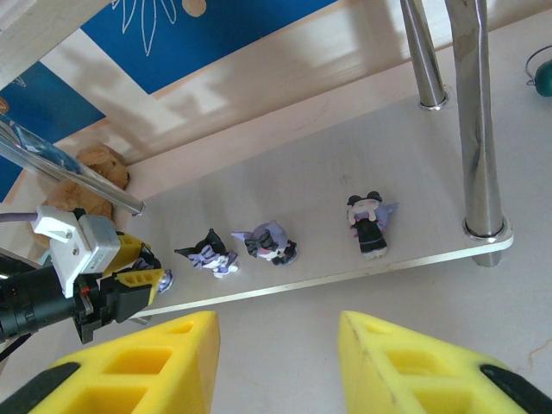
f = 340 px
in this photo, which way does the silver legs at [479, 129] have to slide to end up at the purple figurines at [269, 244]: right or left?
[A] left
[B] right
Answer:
A
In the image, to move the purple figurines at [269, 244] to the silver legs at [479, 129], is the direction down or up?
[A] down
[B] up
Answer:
B
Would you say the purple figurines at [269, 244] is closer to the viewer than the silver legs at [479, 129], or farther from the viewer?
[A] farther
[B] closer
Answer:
A
